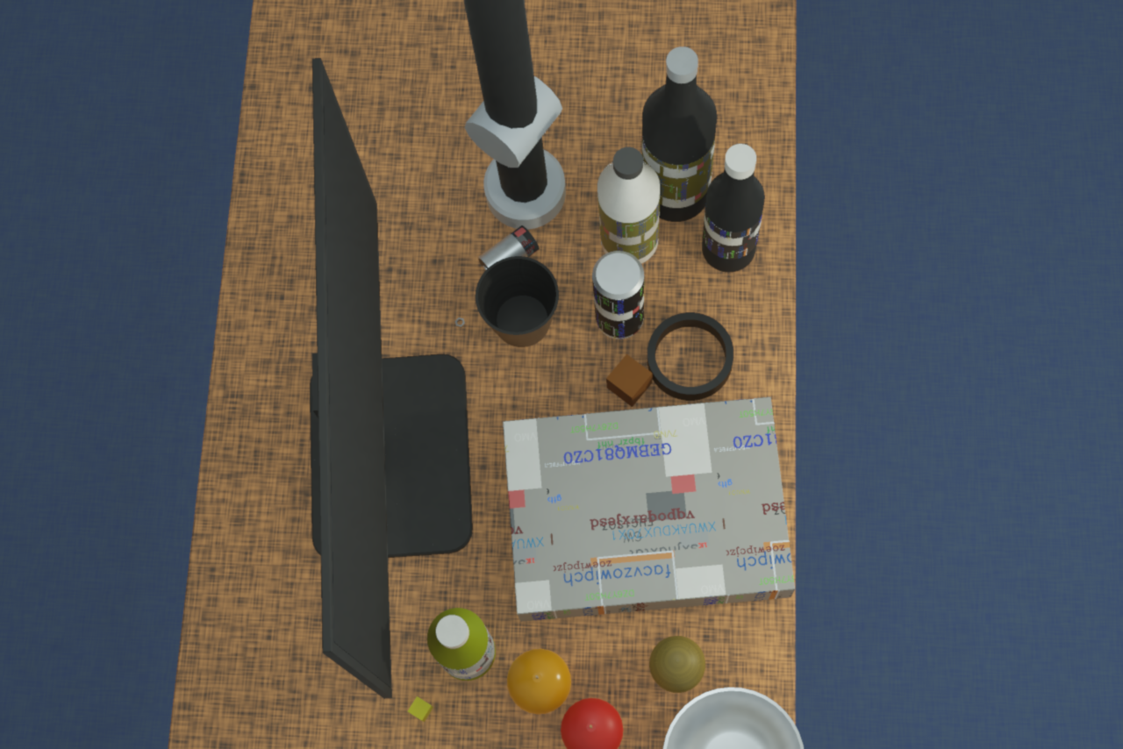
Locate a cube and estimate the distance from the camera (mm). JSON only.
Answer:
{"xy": [420, 709], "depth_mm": 1651}

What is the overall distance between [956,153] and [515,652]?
4.240 ft

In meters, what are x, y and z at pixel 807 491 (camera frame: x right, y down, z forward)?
(0.367, 0.174, 2.428)

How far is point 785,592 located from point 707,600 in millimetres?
79

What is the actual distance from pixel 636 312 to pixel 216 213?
1.11m

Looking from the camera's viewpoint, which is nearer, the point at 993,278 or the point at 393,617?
the point at 393,617

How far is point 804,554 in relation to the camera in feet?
7.87

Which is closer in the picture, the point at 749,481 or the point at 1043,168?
the point at 749,481

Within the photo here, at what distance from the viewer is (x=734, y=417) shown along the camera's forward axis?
1.70 m

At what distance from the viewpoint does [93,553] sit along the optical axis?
96.48 inches

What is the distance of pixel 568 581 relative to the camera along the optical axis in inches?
65.00

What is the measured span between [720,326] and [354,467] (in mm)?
475

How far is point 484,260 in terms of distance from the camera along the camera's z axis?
177.9 cm

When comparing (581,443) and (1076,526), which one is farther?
(1076,526)

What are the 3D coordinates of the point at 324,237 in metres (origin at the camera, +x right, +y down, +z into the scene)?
(-0.204, -0.118, 1.400)

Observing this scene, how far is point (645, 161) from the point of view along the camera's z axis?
172.0 cm

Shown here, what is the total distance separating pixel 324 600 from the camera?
130.4cm

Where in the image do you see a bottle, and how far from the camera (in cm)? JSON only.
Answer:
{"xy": [461, 644], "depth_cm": 154.7}

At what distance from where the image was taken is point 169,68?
2693mm
